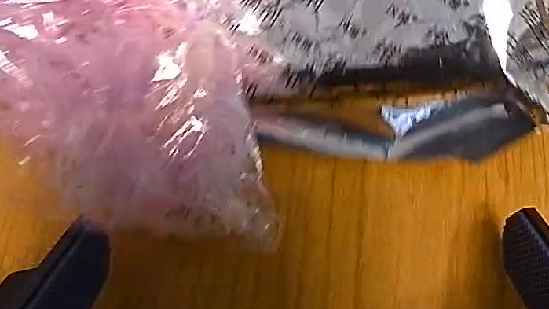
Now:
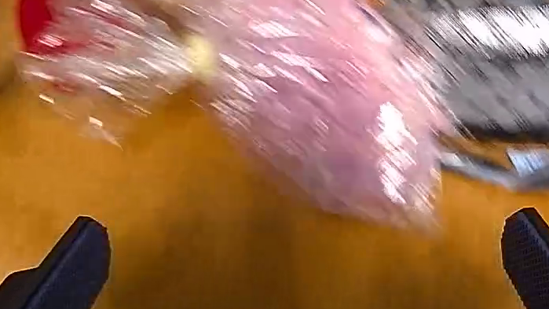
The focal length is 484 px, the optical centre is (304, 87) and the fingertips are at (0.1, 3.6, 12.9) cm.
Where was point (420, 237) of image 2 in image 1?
[248, 249]
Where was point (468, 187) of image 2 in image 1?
[325, 169]
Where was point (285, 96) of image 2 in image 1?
[11, 57]
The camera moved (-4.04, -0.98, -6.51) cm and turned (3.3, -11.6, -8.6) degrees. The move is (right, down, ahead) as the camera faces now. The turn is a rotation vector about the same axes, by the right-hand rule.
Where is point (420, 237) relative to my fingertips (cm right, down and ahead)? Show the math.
In image 1: (248, 249)
Lens distortion: too large to triangulate
Depth ≈ 18.0 cm
Right of the camera ≈ 4.6 cm
Down from the camera ≈ 5.9 cm
From the fingertips = (right, down, depth) − fingertips = (4.6, 5.9, 18.0) − (0.1, 3.6, 12.9) = (4.5, 2.3, 5.1) cm
Between the fingers? no
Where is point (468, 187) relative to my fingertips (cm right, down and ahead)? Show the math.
In image 1: (325, 169)
Lens distortion: too large to triangulate
Depth ≈ 19.2 cm
Right of the camera ≈ 6.9 cm
Down from the camera ≈ 4.2 cm
From the fingertips = (right, down, depth) − fingertips = (6.9, 4.2, 19.2) − (0.1, 3.6, 12.9) = (6.8, 0.6, 6.3) cm
Between the fingers? no
